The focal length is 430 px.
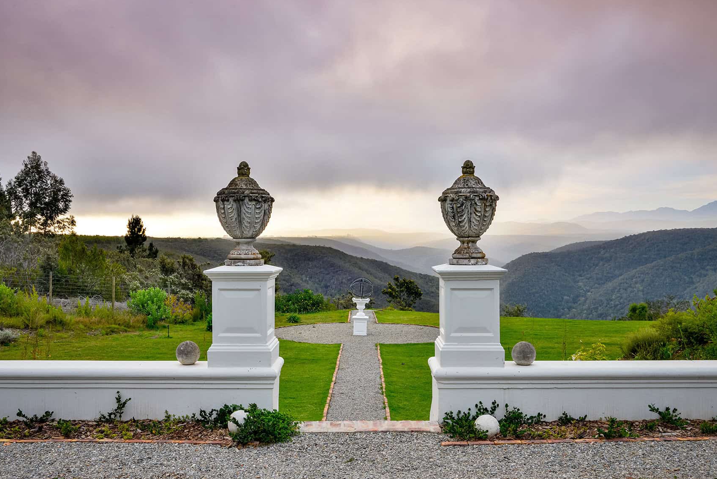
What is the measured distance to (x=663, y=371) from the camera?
13.1ft

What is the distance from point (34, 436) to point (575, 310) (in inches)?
881

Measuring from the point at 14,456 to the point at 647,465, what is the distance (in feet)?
16.1

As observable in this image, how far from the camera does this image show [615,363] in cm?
415

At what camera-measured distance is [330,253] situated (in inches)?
1599

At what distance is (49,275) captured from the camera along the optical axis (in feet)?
52.7

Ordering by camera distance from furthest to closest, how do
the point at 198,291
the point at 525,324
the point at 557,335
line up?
1. the point at 198,291
2. the point at 525,324
3. the point at 557,335

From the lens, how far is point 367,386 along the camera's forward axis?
21.8 ft

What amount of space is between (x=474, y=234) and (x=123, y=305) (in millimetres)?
13827

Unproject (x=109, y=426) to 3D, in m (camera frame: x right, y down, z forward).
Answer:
(-2.27, 1.71, 3.93)

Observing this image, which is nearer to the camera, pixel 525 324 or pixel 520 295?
pixel 525 324

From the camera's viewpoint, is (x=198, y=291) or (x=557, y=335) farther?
(x=198, y=291)

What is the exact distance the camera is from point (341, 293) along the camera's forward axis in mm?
29875

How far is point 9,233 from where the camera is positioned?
21740 mm

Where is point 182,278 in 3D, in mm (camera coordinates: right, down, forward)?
(-7993, 1767, 19527)

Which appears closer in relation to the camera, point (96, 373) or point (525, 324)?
point (96, 373)

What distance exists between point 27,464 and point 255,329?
6.38 ft

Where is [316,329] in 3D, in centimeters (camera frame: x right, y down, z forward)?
(-125, 267, 1277)

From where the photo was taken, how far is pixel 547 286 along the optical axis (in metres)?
22.8

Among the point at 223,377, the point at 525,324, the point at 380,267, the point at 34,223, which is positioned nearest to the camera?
the point at 223,377

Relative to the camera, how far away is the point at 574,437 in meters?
3.73

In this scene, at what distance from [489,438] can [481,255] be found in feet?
5.33

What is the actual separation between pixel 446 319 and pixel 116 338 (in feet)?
30.3
